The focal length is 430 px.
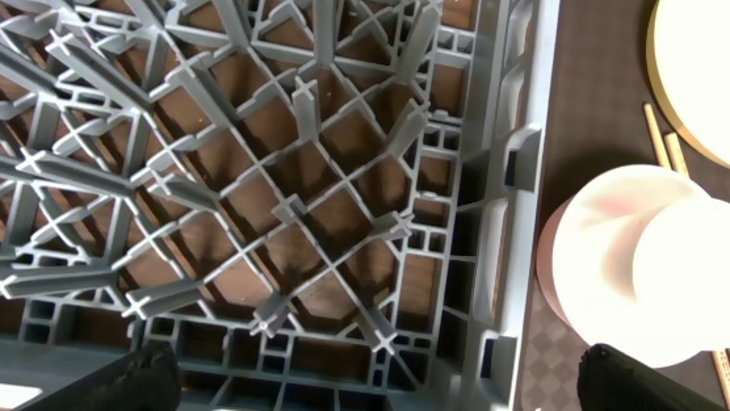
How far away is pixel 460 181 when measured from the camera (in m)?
0.278

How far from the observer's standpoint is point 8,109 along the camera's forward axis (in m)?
0.258

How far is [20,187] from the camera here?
253 mm

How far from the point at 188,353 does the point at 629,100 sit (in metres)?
0.350

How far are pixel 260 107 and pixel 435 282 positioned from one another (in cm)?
16.1

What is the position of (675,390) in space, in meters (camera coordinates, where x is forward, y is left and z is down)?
(0.068, -0.051, 0.031)

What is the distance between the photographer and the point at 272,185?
0.271 m

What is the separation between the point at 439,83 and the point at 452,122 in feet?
0.111

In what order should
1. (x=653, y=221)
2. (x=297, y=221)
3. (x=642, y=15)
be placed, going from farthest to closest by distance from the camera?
1. (x=642, y=15)
2. (x=297, y=221)
3. (x=653, y=221)

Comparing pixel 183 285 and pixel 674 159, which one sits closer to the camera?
pixel 183 285

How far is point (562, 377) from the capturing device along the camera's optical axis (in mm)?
286

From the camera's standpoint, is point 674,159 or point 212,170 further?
point 674,159

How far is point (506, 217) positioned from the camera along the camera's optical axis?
205 mm

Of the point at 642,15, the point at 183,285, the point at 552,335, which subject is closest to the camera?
the point at 183,285

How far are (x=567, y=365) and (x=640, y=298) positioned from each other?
10.1 centimetres

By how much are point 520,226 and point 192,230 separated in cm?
19.6

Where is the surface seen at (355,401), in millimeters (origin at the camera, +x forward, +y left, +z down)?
(256, 6, 119)

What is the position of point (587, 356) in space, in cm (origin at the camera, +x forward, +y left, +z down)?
(9.0, -4.8, 3.3)

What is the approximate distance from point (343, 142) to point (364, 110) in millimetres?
24

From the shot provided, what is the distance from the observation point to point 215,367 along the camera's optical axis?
0.840ft

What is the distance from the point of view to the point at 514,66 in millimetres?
226

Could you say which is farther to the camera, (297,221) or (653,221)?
(297,221)

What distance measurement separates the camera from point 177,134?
0.276 meters
